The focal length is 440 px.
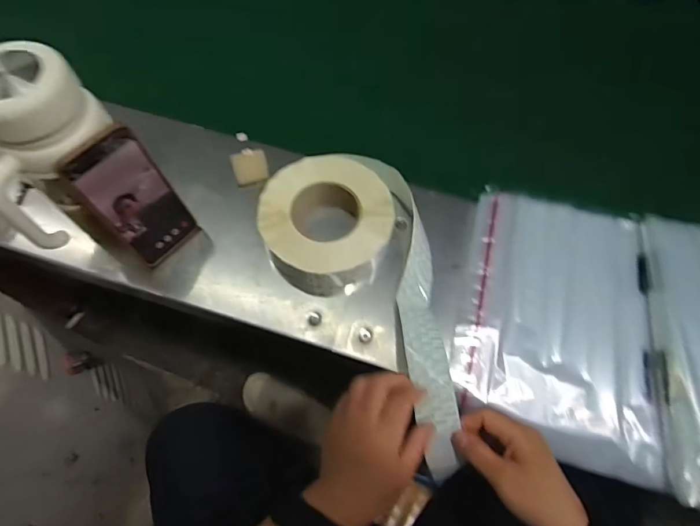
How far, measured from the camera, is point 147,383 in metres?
1.116

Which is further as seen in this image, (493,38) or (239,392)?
(239,392)

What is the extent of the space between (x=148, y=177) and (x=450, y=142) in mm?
431

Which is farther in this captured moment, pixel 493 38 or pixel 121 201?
pixel 493 38

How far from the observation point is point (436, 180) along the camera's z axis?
70.6 centimetres

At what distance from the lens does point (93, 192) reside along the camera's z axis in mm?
425

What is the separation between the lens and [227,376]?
111.6 centimetres

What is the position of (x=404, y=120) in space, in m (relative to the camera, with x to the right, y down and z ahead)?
(0.089, -0.232, 0.723)

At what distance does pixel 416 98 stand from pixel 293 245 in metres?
0.357

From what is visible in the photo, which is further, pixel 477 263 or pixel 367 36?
pixel 367 36

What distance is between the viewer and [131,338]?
1.119 metres

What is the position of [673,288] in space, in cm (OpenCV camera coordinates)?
(36.3, 2.9, 49.8)

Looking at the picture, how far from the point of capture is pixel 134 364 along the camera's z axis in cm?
111.7

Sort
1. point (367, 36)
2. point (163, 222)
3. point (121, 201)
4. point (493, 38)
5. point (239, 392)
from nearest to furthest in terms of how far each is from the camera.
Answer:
point (121, 201), point (163, 222), point (493, 38), point (367, 36), point (239, 392)

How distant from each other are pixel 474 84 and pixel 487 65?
3.0 cm

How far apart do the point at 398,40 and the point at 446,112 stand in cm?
14.3

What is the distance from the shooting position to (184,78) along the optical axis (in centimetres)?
80.0

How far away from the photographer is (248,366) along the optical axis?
110.5 cm

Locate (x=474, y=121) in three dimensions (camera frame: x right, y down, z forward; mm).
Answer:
(178, -201, 632)

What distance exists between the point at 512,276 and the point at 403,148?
1.041 feet

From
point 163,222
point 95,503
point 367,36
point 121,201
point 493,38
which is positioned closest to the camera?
point 121,201

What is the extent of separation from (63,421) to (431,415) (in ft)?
1.880

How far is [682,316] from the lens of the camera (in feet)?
1.572
